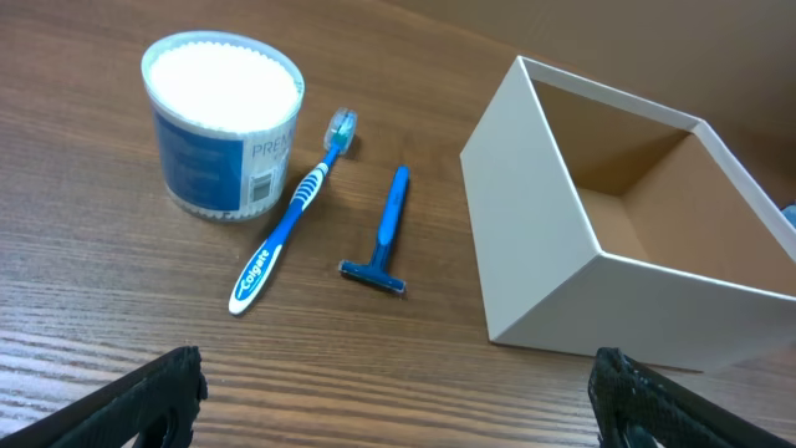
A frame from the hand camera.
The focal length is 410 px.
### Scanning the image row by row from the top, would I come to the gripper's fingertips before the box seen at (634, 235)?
no

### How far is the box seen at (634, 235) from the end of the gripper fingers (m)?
0.367 meters

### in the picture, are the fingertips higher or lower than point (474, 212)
lower

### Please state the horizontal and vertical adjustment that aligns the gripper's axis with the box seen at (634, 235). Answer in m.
right by 0.225 meters and down by 0.106 meters

